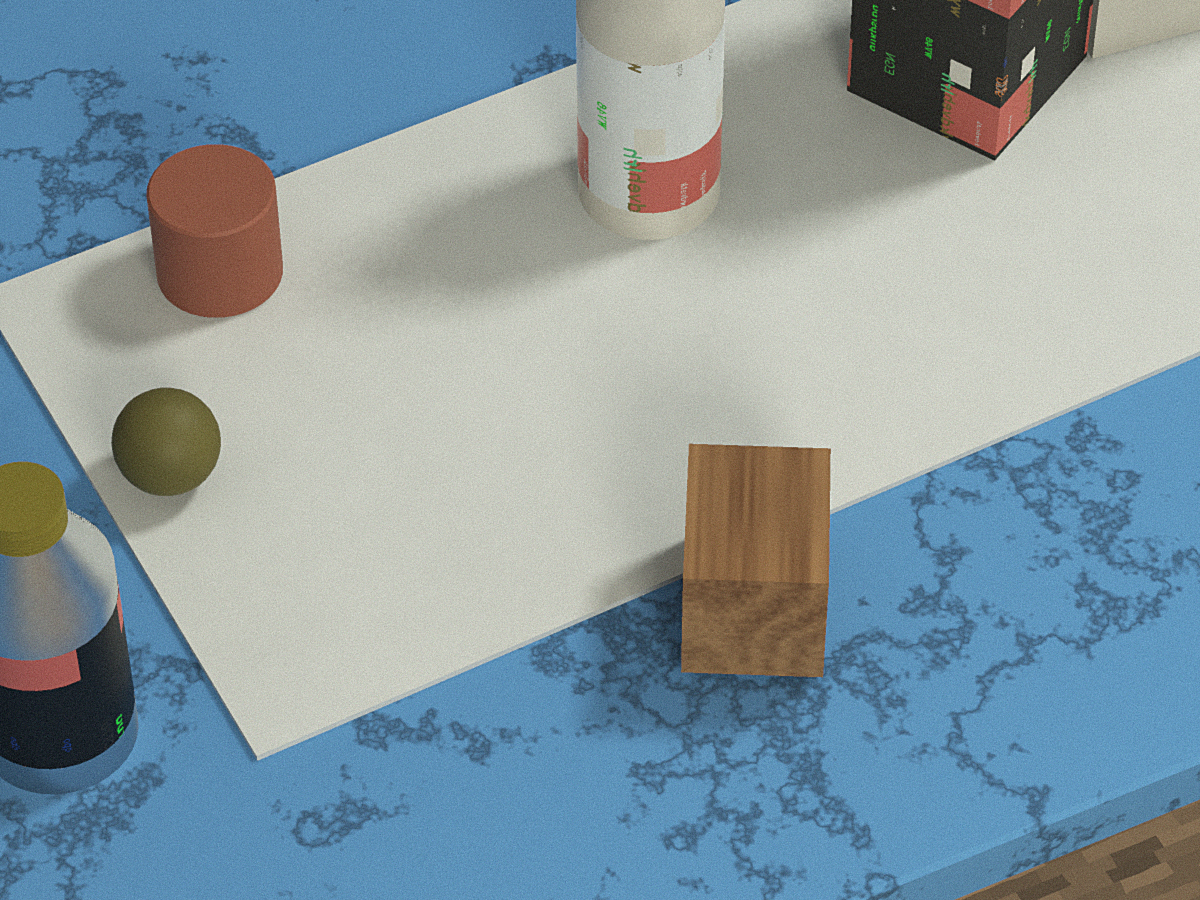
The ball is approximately 4 cm in width.
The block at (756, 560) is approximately 5 cm in width.
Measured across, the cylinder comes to 5 cm.
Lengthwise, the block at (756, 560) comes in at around 8 cm.
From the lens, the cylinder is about 152 cm away.
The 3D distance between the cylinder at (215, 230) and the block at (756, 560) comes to 26 cm.
